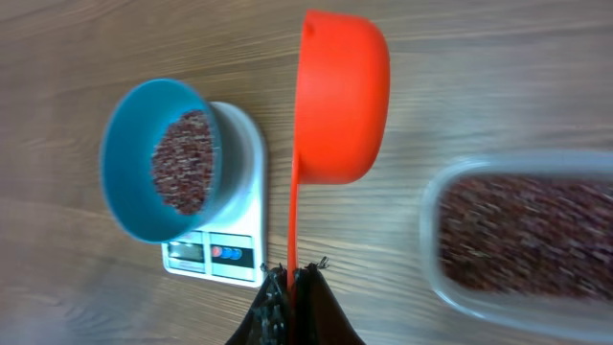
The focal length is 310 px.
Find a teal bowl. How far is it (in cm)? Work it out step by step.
Pixel: (163, 99)
Edge pixels: (160, 79), (160, 241)
Size in the image = 241 - 79 = 162 px
True size: about 16.7 cm
Distance from the camera = focal length * true size / size in the image = 310 * 16.7 / 162 = 32.0 cm
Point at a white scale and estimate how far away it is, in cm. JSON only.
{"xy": [217, 254], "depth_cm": 37.8}
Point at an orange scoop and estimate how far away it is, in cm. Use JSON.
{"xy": [343, 63], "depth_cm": 9.4}
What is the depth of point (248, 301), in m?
0.380
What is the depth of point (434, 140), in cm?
30.1
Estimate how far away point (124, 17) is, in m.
0.498
